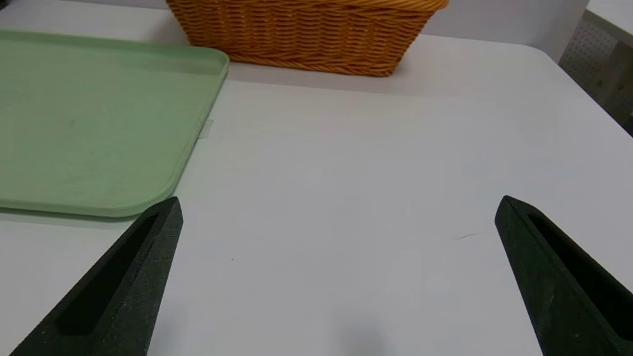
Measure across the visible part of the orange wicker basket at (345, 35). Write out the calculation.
Actual span ≈ 23.6 cm
Edge pixels: (187, 36), (416, 36)
Span in the image = 416 − 187 = 229 px
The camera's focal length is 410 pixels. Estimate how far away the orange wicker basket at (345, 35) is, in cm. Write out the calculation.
Depth = focal length × actual span / span in the image = 410 × 23.6 / 229 = 42.3 cm
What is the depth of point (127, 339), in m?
0.082
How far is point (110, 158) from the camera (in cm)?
30.4
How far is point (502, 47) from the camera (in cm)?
55.7
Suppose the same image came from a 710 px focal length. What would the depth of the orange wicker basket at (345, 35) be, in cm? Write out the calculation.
Depth = focal length × actual span / span in the image = 710 × 23.6 / 229 = 73.2 cm
